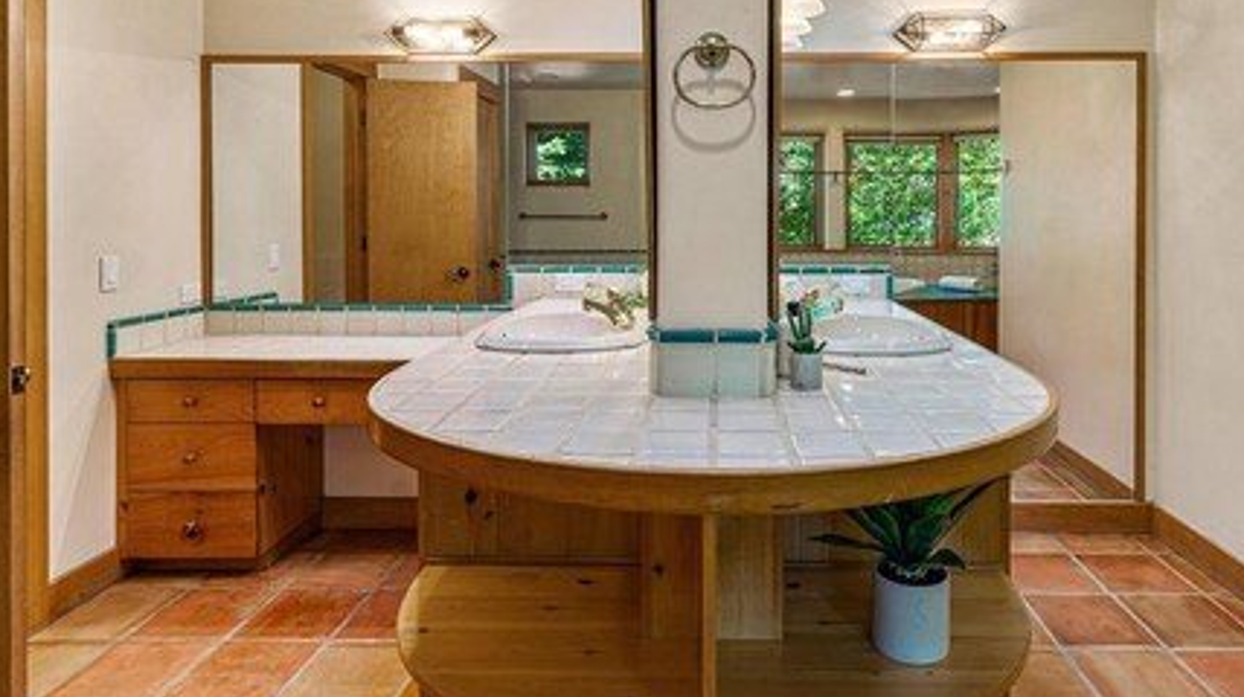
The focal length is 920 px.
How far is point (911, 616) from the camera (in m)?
1.629
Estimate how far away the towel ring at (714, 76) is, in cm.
177.4
